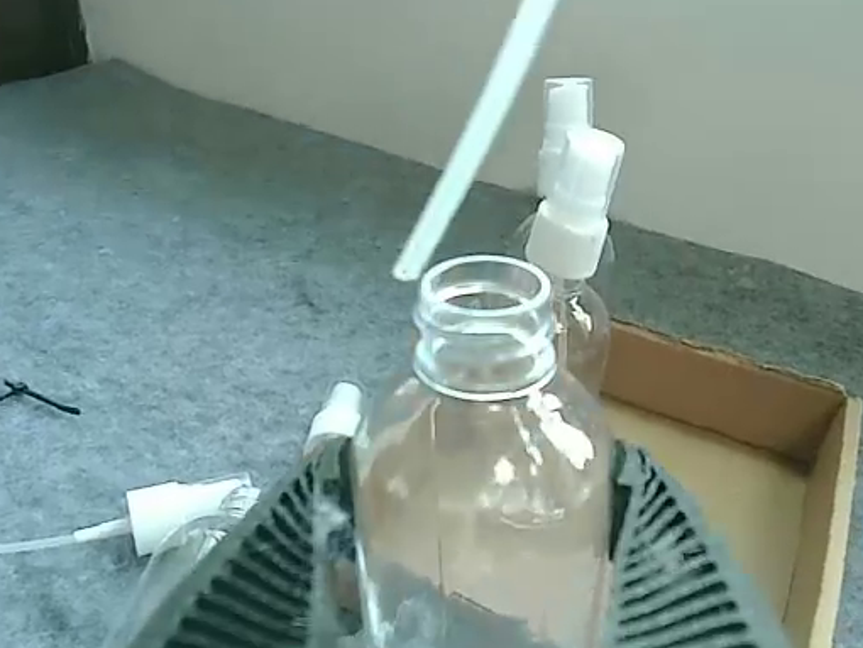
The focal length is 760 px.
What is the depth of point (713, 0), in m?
0.418
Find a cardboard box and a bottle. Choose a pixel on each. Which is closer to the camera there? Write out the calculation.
Cardboard box: pixel (757, 439), depth ≈ 32.7 cm
Bottle: pixel (483, 455), depth ≈ 10.0 cm
Comparison: 10.0 < 32.7
Closer to the camera: bottle
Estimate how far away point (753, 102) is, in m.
0.432
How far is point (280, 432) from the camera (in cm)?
32.0
